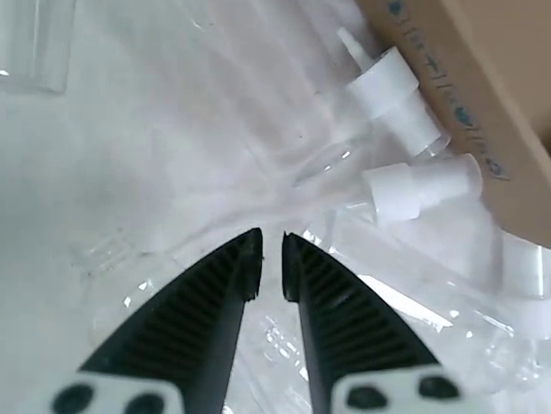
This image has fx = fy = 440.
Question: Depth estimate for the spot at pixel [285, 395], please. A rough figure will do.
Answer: Close to 190 mm.

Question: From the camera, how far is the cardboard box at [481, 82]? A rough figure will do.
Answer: Close to 136 mm.

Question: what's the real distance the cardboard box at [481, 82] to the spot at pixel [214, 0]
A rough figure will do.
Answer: Somewhere around 104 mm.

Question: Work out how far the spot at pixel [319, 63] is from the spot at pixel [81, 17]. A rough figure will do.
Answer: Looks like 92 mm.

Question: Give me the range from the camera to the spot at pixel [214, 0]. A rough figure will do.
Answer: Depth: 171 mm.

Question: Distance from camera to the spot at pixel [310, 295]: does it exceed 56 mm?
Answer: yes

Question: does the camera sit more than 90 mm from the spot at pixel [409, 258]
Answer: yes

